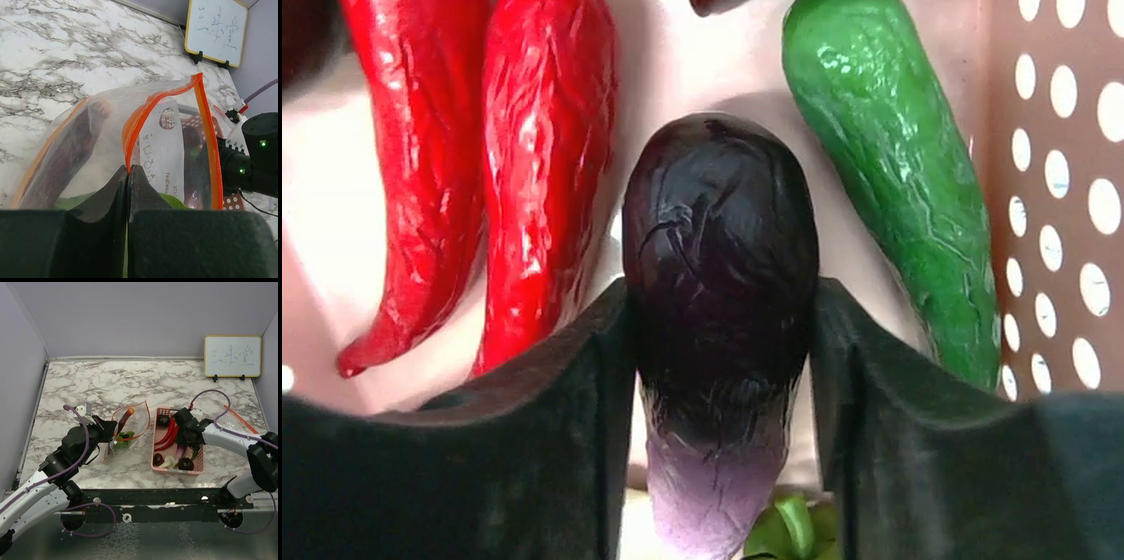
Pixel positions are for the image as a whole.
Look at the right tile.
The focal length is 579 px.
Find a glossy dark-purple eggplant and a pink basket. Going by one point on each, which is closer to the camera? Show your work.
Glossy dark-purple eggplant: at (720, 232), depth ~ 10.9 cm
Pink basket: at (1103, 159), depth ~ 8.7 cm
Depths: 8.7 < 10.9
Closer: pink basket
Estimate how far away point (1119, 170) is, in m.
0.084
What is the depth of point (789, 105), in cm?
13.7
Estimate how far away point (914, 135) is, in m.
0.109
